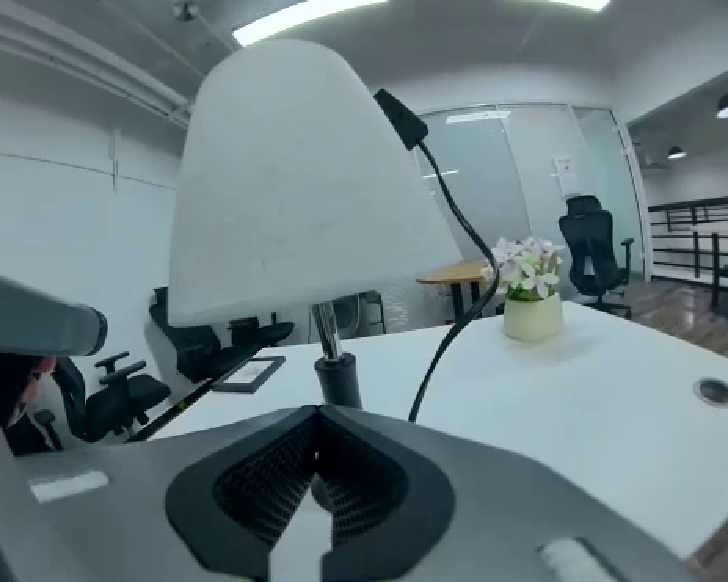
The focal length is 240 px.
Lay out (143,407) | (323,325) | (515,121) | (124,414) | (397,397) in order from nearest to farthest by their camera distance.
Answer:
(323,325) → (397,397) → (124,414) → (143,407) → (515,121)

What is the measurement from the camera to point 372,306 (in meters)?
2.051

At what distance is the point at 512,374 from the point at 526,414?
9.7cm

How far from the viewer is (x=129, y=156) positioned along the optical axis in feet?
4.173

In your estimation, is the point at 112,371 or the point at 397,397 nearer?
the point at 397,397

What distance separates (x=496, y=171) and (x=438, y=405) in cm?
267.3

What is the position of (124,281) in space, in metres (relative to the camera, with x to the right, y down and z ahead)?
(-1.759, -0.077, 1.227)

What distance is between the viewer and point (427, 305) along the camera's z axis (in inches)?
95.09

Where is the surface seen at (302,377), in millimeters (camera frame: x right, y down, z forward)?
(-119, 171, 437)

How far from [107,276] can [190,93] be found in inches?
91.53

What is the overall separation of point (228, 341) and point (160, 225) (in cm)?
130.6

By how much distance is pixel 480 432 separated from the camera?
23.4 cm

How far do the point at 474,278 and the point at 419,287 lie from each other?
103.6 centimetres

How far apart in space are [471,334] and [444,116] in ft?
8.470

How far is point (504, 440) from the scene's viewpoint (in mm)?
214

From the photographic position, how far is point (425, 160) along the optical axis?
7.318 ft

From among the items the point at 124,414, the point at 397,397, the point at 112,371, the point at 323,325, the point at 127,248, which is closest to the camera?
the point at 323,325

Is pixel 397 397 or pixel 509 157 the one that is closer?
pixel 397 397

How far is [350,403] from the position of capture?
0.591 ft

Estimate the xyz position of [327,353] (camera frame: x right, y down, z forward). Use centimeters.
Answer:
(-2.8, 4.9, 17.9)

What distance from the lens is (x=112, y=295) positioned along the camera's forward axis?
111.6 centimetres

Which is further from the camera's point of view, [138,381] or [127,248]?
[127,248]

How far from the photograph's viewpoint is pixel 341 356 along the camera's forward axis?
182mm
